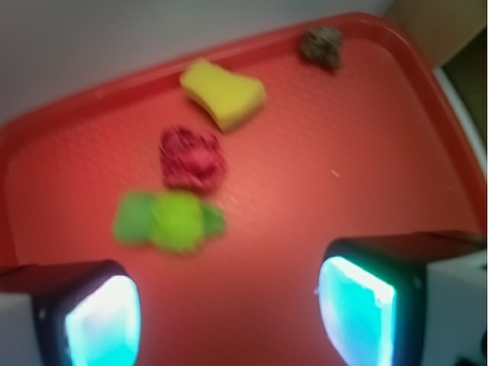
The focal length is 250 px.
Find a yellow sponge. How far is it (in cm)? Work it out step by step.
Pixel: (231, 95)
Edges: (197, 61), (250, 115)
Size in pixels = sqrt((250 - 197)^2 + (115 - 61)^2) = 76 px
Actual size ≈ 6.1 cm
Distance from the camera = focal length * actual size / size in pixels = 250 * 6.1 / 76 = 20.1 cm
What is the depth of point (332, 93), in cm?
21.9
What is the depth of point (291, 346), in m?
0.18
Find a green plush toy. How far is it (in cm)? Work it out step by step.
Pixel: (173, 220)
Edges: (118, 211), (224, 230)
Size in pixels = sqrt((224 - 118)^2 + (230 - 211)^2) = 108 px
Actual size ≈ 7.5 cm
Distance from the camera = focal length * actual size / size in pixels = 250 * 7.5 / 108 = 17.4 cm
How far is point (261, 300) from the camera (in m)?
0.18
